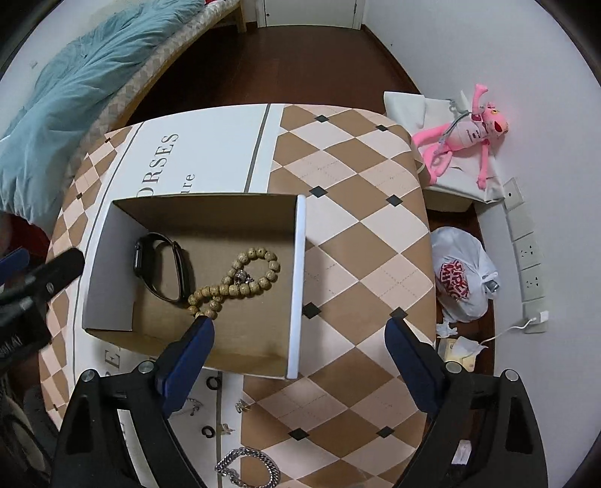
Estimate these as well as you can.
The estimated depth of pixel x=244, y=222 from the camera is 19.5 centimetres.
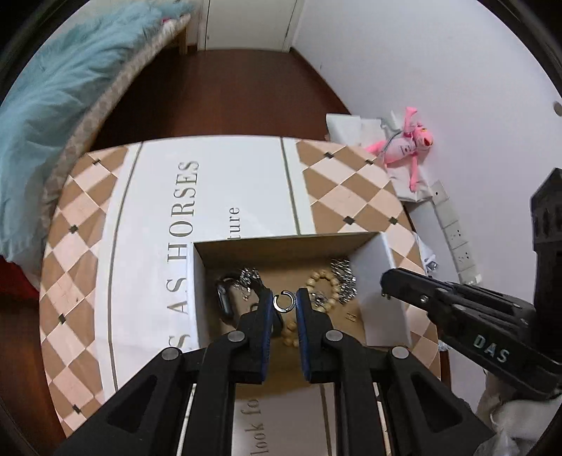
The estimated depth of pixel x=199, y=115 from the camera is 93.4 centimetres.
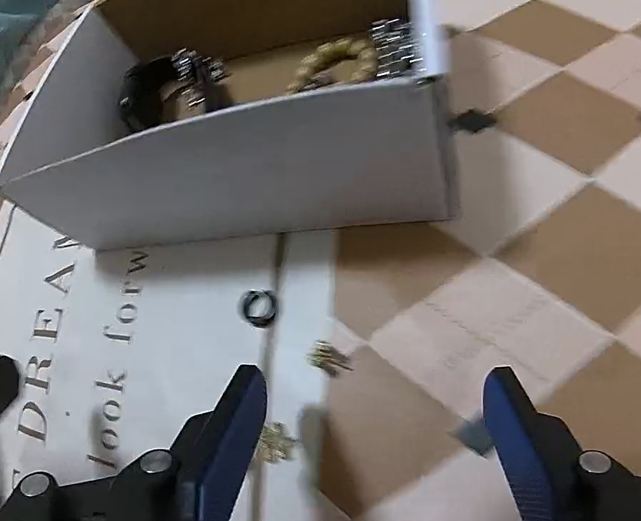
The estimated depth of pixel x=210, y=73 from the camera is 20.9 centimetres.
